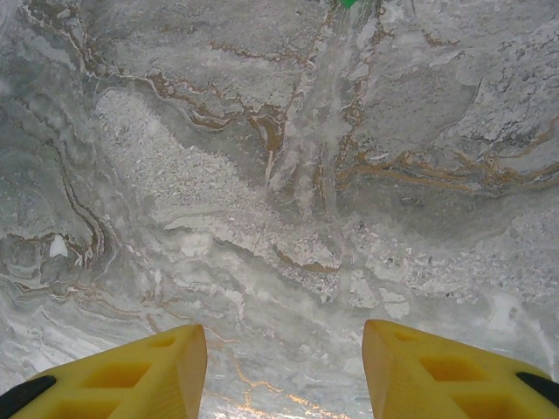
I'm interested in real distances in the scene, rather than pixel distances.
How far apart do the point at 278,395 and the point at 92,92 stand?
0.264 m

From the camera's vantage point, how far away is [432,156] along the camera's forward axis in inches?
6.69

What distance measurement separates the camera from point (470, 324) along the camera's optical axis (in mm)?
156

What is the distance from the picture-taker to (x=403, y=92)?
178 mm

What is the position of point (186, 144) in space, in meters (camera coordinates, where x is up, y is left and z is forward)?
(0.044, 0.064, 0.231)

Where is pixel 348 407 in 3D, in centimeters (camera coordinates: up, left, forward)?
(-10.1, -3.5, 17.3)

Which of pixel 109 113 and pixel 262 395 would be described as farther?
pixel 109 113

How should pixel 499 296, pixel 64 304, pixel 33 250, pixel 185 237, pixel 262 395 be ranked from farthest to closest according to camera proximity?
pixel 33 250, pixel 64 304, pixel 185 237, pixel 262 395, pixel 499 296

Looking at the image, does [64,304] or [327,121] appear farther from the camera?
[64,304]

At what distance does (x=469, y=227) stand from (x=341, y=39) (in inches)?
4.89

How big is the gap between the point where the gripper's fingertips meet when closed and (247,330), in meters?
0.114

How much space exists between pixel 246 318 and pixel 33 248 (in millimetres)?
206

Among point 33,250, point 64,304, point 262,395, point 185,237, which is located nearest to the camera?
point 262,395

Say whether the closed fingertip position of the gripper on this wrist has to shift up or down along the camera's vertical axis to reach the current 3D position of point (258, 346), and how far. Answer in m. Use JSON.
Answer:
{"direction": "down", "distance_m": 0.043}

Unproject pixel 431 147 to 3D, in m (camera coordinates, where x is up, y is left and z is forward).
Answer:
(0.031, -0.076, 0.170)

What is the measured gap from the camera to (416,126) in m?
0.174

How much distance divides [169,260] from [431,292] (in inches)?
6.28

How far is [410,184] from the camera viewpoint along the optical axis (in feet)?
0.566

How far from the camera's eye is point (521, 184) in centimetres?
15.4

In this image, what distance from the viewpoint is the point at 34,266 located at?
28.0 cm

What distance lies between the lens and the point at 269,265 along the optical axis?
0.198 metres

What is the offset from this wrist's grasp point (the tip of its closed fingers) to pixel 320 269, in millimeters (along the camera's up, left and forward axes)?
(3, -21, 93)

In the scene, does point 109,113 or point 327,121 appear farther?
point 109,113

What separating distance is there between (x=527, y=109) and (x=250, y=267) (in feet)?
0.531

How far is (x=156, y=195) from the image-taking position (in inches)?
9.31

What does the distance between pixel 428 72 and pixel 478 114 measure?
0.033 metres

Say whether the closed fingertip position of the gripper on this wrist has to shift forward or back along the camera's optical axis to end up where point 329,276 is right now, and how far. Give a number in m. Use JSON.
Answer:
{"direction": "forward", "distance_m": 0.091}
